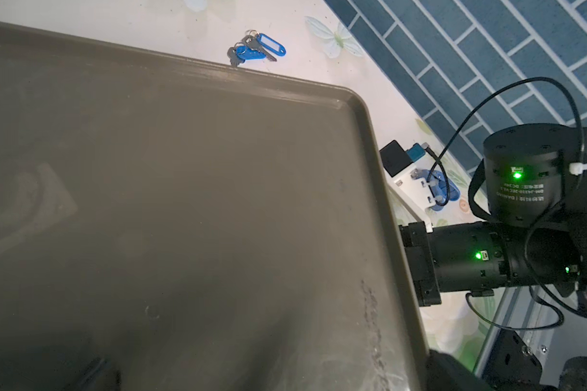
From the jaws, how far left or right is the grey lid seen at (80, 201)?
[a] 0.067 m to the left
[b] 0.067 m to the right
a
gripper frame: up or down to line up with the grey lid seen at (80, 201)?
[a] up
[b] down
a
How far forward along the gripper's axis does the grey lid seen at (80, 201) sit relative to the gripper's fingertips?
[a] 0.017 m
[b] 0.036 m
b
